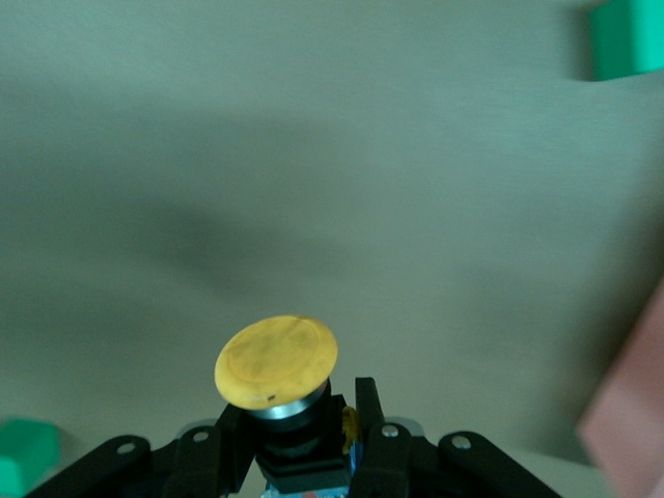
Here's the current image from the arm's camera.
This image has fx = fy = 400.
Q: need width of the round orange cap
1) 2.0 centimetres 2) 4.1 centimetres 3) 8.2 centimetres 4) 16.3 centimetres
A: 2
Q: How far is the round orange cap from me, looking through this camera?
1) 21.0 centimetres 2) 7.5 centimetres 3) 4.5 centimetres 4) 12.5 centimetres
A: 4
